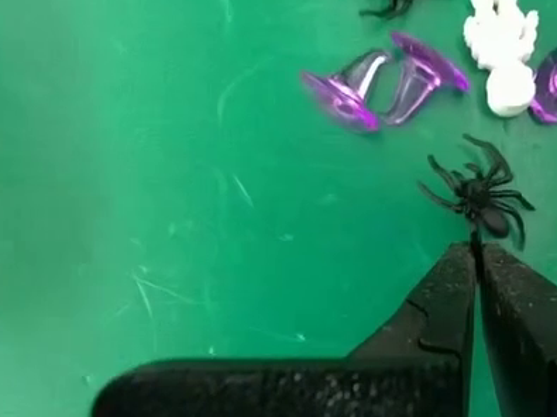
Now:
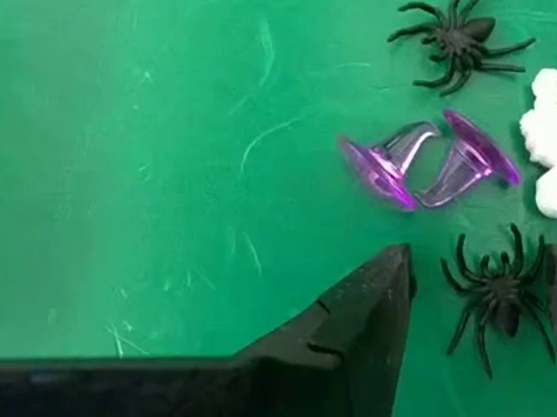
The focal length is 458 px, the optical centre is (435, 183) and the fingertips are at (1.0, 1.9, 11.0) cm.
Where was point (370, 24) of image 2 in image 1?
out of view
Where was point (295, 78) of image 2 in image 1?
[253, 26]
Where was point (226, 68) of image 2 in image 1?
[190, 26]
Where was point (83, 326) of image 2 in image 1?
[108, 274]
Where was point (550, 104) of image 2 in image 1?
[486, 10]
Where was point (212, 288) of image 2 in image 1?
[211, 226]
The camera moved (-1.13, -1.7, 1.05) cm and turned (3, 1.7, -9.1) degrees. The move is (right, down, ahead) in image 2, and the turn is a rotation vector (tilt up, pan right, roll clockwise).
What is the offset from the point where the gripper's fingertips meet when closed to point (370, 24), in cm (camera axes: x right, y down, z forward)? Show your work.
Same point in image 1: out of view, so can't triangulate
Estimated depth ≈ 11.5 cm
Right of the camera = (x - centre x) × depth / focal length = (370 - 435) × 11.5 / 458 = -1.6 cm
Down from the camera = (y - centre y) × depth / focal length = (24 - 183) × 11.5 / 458 = -4.0 cm
From the fingertips = (right, down, depth) - fingertips = (-1.6, -4.0, 11.5) - (1.0, 1.9, 11.0) = (-2.6, -5.9, 0.5) cm
Between the fingers? no
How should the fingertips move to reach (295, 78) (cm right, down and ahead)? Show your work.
Same point in image 1: (253, 26)
Lens distortion: small
With the camera's turn undone = (253, 26) rotated by (-3, -1.7, 9.1) degrees = (266, 23)
Parallax in y = 23 - 78 = -55 px
Pixels from centre = 23 - 183 = -160 px
Depth = (focal length × move down - pixels from centre × move ahead) / parallax = (458 × (-1.7) - (-160) × 1.05) / (-55) = (-778.6 - (-168)) / (-55) = -610.6 / (-55) = 11.1 cm
Right of the camera = (x - centre x) × depth / focal length = (295 - 435) × 11.1 / 458 = -3.4 cm
Down from the camera = (y - centre y) × depth / focal length = (78 - 183) × 11.1 / 458 = -2.5 cm
From the fingertips = (right, down, depth) - fingertips = (-3.4, -2.5, 11.1) - (1.0, 1.9, 11.0) = (-4.4, -4.4, 0.1) cm
Between the fingers? no
